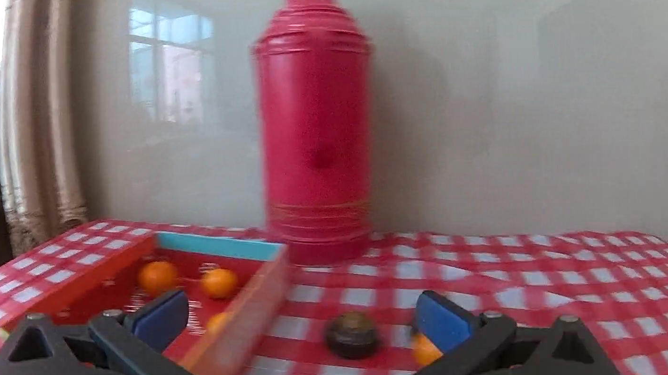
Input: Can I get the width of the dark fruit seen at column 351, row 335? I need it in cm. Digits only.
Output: 4.4
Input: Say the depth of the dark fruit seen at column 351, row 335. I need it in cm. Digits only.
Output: 26.0
